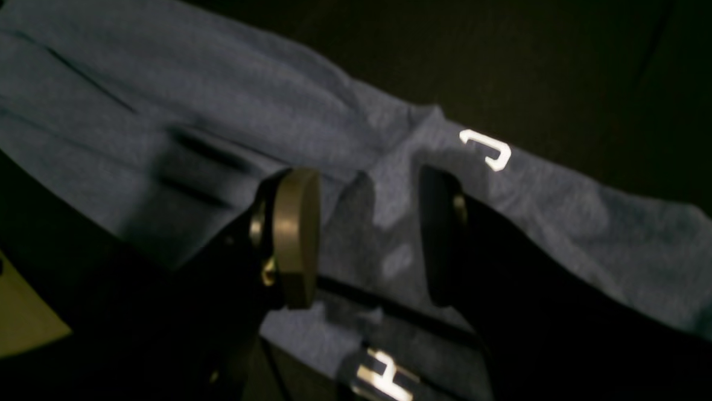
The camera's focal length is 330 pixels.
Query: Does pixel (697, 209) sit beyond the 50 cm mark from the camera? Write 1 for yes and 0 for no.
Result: 0
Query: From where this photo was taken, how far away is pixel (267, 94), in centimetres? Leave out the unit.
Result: 23.6
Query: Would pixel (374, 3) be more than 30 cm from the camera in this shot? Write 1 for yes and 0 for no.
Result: 0
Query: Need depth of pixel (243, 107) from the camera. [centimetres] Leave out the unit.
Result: 23.7
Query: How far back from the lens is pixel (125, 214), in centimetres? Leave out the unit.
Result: 23.7
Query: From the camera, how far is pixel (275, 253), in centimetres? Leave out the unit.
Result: 7.8
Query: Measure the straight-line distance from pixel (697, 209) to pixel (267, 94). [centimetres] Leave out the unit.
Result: 28.5
